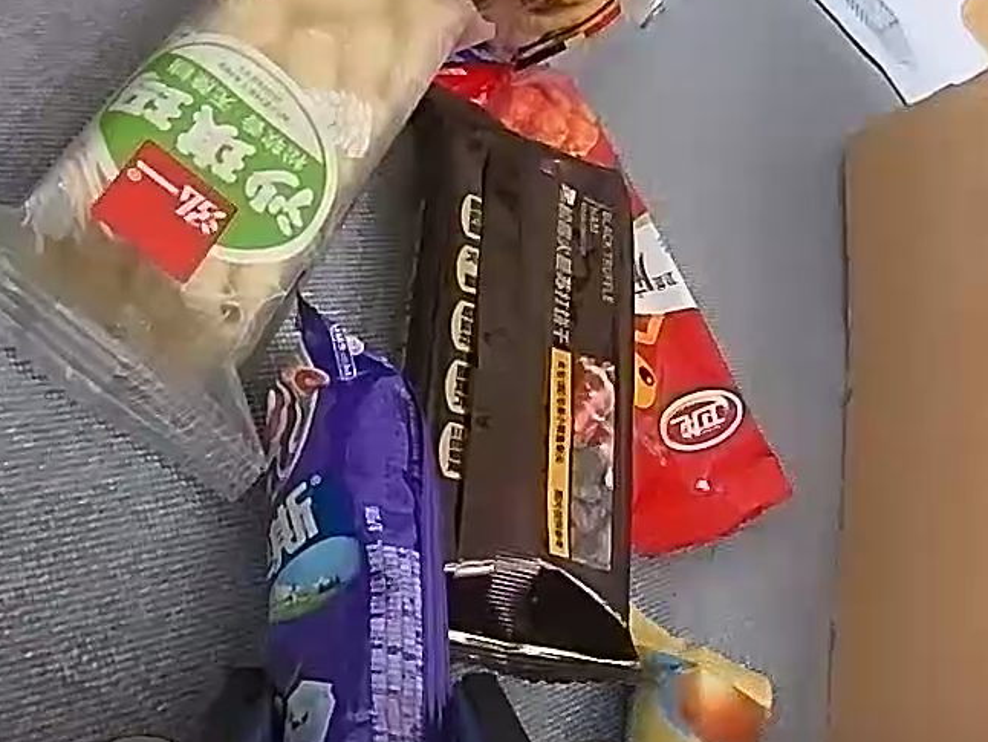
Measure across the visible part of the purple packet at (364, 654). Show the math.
True size ≈ 2.2 cm
Edge pixels: (266, 658), (444, 651)
Size in pixels = sqrt((444 - 266)^2 + (658 - 651)^2) = 178 px
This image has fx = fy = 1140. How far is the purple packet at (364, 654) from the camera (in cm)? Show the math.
Depth = focal length * true size / size in pixels = 1140 * 2.2 / 178 = 14.1 cm
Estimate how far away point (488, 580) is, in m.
0.188
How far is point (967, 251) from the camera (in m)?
0.316
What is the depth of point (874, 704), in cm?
25.9
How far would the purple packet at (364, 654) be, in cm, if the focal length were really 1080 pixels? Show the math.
Depth = focal length * true size / size in pixels = 1080 * 2.2 / 178 = 13.3 cm
